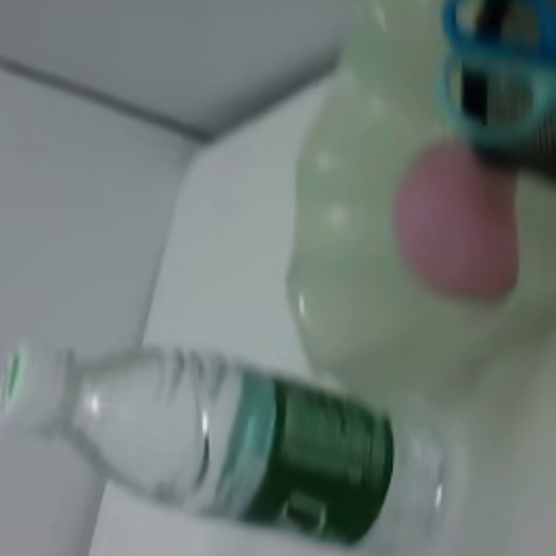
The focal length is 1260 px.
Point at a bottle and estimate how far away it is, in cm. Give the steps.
Position in the image: (216, 437)
Edges: (3, 381), (442, 497)
Size in the image = √((442 - 3)² + (497 - 381)²) = 454 px
True size ≈ 17.9 cm
Depth = focal length · true size / size in the image = 1260 · 17.9 / 454 = 49.7 cm
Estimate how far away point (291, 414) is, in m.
0.486
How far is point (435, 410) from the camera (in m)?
0.540
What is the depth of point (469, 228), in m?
0.486
